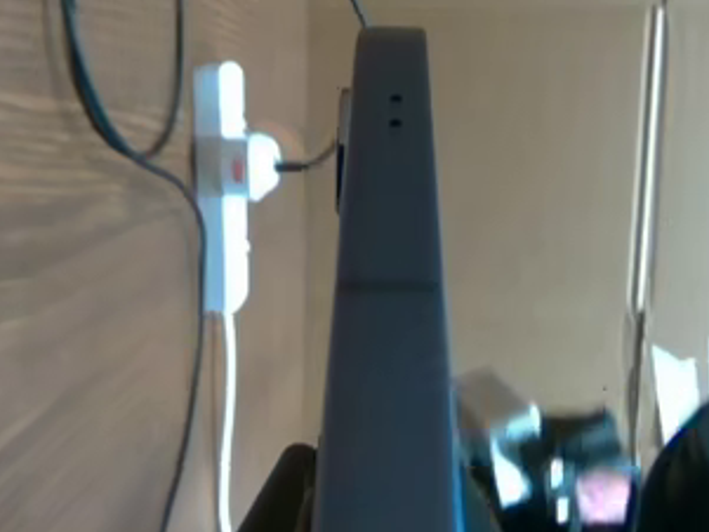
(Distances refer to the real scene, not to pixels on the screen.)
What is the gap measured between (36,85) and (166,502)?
35.1cm

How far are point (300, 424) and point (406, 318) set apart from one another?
1018mm

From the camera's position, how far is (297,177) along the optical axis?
3.266ft

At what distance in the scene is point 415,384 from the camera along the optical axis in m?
0.076

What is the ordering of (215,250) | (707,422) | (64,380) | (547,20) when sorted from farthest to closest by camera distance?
(547,20)
(215,250)
(64,380)
(707,422)

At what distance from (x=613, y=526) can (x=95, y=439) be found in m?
0.301

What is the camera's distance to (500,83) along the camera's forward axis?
988mm

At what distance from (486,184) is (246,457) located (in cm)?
46.4

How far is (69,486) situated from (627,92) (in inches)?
31.91

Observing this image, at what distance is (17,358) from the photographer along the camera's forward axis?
0.386m

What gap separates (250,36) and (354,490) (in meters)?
0.724

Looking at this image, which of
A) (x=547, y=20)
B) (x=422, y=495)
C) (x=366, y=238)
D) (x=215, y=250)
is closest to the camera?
(x=422, y=495)

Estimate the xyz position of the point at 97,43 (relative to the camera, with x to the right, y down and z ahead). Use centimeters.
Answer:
(-15.1, -13.1, 44.0)

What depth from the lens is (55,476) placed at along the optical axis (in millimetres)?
430

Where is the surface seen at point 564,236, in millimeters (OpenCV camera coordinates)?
(275, -40, 1010)

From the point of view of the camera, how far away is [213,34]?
63.9 centimetres

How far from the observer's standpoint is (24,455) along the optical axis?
39.8cm

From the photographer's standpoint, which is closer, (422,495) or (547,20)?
(422,495)

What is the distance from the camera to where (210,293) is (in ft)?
2.121

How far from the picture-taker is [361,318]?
81 millimetres

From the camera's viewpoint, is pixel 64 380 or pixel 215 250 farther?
pixel 215 250

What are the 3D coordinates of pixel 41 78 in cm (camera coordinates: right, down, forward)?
(-16.1, -9.6, 38.4)

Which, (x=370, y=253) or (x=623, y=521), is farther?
(x=623, y=521)
